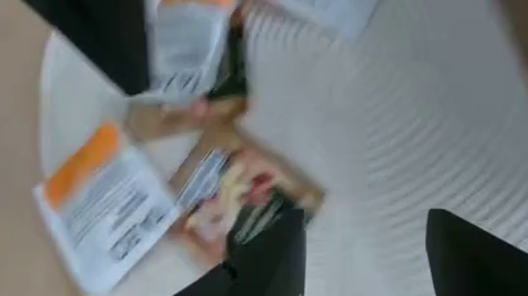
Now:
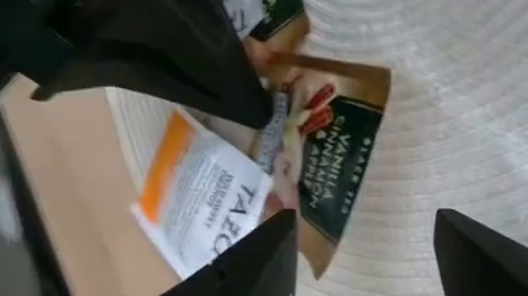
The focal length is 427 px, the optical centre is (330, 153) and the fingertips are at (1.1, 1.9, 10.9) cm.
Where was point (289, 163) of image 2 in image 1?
[219, 216]
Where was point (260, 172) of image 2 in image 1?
[172, 203]
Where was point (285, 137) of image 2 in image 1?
[219, 193]
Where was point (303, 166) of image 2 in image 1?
[234, 225]
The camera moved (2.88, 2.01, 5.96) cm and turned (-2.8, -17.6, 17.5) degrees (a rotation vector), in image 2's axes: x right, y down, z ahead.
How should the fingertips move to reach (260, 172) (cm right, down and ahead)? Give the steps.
Same point in image 1: (172, 203)
Lens distortion: small
Without the rotation = (172, 203) rotated by (2.8, 17.6, -17.5) degrees = (326, 203)
Shift in x = 326 - 260 = 66 px
Pixels from centre = 326 - 330 = -4 px
Depth = (focal length · move right - pixels from centre · move ahead) / shift = (427 · 2.88 - (-4) · 5.96) / 66 = (1229.76 - (-23.84)) / 66 = 1253.6 / 66 = 19.0 cm
Right of the camera = (x - centre x) · depth / focal length = (260 - 330) · 19.0 / 427 = -3.1 cm
Down from the camera = (y - centre y) · depth / focal length = (172 - 153) · 19.0 / 427 = 0.8 cm
From the fingertips = (right, down, depth) - fingertips = (-3.1, 0.8, 19.0) - (1.1, 1.9, 10.9) = (-4.2, -1.1, 8.1) cm
If I closed now, would that point be between the fingertips? no
